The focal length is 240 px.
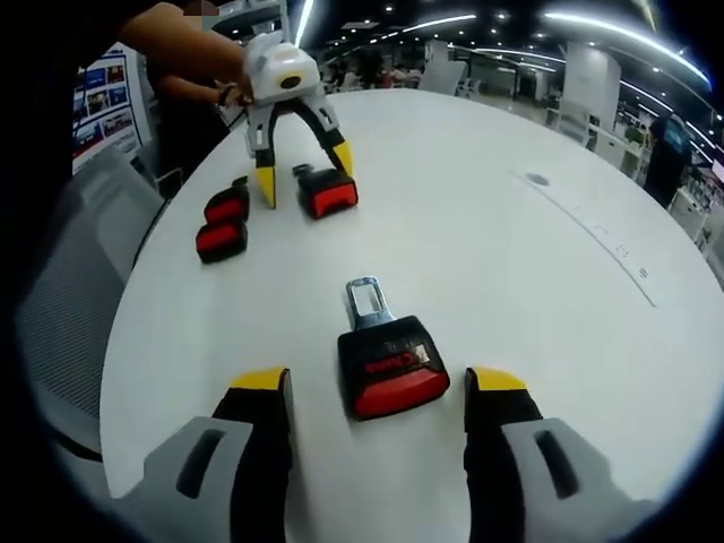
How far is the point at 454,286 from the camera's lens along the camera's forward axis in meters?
0.16

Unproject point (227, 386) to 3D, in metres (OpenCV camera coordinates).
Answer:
(-0.087, 0.074, 0.115)

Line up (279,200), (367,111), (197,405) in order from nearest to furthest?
(197,405) < (279,200) < (367,111)

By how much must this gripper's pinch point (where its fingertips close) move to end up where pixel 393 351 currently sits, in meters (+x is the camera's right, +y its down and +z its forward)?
(0.007, -0.022, -0.018)

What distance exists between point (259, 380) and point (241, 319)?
79mm

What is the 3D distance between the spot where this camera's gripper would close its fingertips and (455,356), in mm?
47

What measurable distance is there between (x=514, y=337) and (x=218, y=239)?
25.2cm

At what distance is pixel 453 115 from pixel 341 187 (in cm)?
59.8

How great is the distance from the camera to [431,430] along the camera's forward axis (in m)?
0.10

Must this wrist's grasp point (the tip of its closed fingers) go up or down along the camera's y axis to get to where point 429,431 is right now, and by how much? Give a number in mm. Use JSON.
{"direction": "down", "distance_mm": 22}

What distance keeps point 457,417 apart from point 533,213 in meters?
0.24

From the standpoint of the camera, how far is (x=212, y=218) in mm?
220

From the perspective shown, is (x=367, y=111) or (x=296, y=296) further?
(x=367, y=111)

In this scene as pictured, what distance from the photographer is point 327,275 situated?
17.8 cm

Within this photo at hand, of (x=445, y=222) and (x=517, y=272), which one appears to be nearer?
(x=517, y=272)

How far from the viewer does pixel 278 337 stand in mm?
141

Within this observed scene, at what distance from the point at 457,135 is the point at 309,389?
53.7 cm

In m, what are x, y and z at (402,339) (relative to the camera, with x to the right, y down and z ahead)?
(0.016, 0.036, 0.111)

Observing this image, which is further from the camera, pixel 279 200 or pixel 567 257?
pixel 279 200

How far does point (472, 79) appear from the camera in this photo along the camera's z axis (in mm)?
3399

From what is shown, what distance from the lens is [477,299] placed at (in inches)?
6.02

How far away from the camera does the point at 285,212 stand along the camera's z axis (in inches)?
9.82

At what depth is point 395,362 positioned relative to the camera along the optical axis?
0.10m

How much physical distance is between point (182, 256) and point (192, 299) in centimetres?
8.3

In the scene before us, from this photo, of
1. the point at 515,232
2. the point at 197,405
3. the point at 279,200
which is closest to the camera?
the point at 197,405

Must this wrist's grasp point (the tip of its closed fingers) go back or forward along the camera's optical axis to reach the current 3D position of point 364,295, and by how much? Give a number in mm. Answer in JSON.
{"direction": "forward", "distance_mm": 27}

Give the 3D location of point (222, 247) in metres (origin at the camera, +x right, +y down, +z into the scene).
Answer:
(-0.138, -0.018, 0.194)
